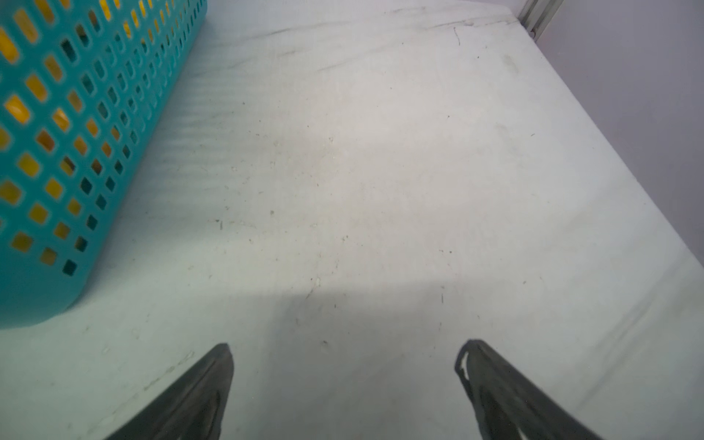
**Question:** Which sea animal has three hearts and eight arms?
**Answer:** An octopus.

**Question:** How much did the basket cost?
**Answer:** I can't tell the basket's price from the photo.

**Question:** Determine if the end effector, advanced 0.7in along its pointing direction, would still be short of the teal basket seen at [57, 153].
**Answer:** yep

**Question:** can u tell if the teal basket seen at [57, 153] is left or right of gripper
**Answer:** left

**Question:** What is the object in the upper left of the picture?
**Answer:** It is a teal plastic basket with rows of small holes in its side.

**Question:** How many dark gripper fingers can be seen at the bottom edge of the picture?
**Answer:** Two.

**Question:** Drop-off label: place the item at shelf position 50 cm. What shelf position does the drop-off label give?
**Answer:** 50 cm.

